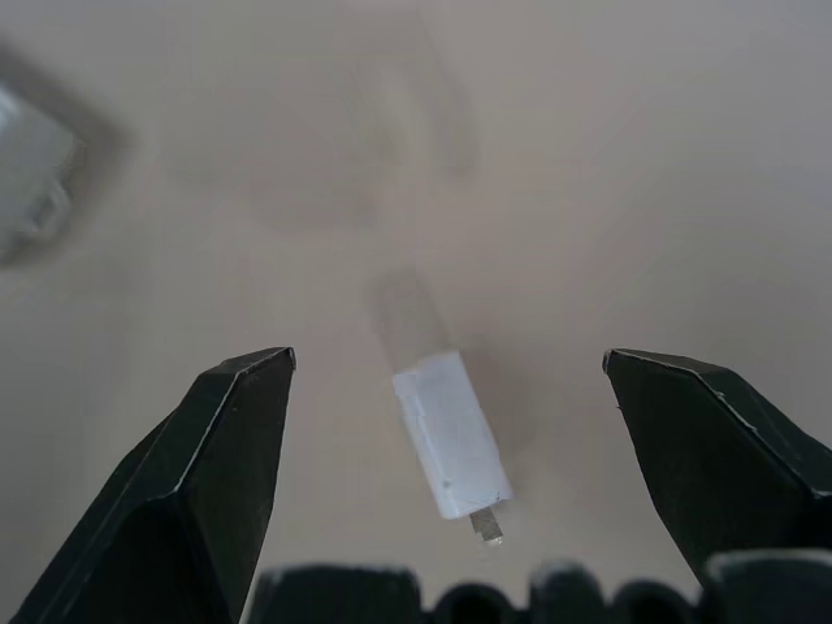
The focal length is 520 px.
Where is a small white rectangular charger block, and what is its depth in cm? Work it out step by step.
Location: (446, 423)
Endpoints: (416, 448), (485, 421)
Span in the image = √((485 − 416)² + (448 − 421)²) = 74 px
Real span ≈ 2.3 cm
Depth = focal length × real span / span in the image = 520 × 2.3 / 74 = 16.2 cm
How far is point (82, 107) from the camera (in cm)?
18.4
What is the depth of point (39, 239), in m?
0.180
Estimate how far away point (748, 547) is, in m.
0.065
